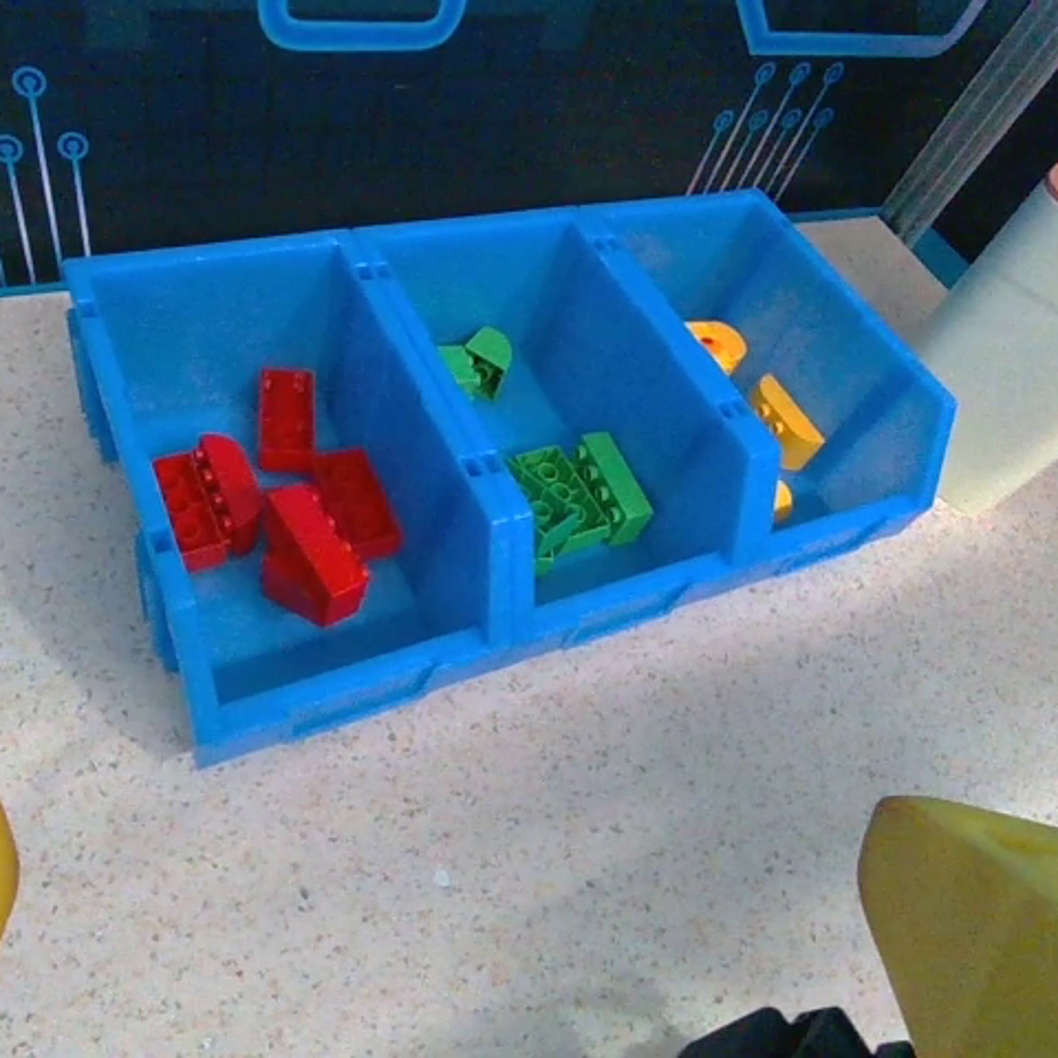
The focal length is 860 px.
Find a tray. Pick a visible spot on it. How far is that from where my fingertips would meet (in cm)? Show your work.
Where the fingertips would meet: at (432, 843), depth ≈ 9.3 cm
Tray: at (333, 697), depth ≈ 37.9 cm
Forward = object depth − fingertip depth = 37.9 − 9.3 = 28.6 cm
Right of the fingertips ≈ -4.0 cm
Down from the fingertips ≈ 4.1 cm
Distance = √(forward² + right² + down²) = √(28.6² + (-4.0)² + 4.1²) = 29.2 cm
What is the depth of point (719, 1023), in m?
0.385
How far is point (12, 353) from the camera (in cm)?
52.0
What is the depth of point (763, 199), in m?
0.583
